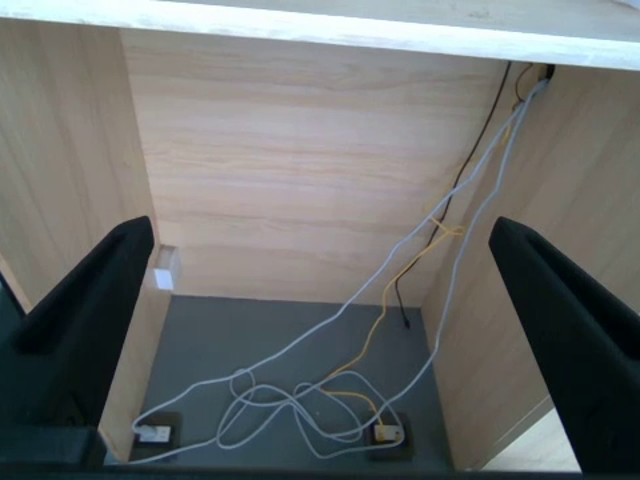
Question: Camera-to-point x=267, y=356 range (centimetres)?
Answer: ~116.4 centimetres

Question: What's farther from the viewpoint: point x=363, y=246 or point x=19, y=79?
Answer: point x=363, y=246

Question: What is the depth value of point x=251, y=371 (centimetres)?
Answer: ~113.3 centimetres

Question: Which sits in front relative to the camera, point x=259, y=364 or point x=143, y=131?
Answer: point x=143, y=131

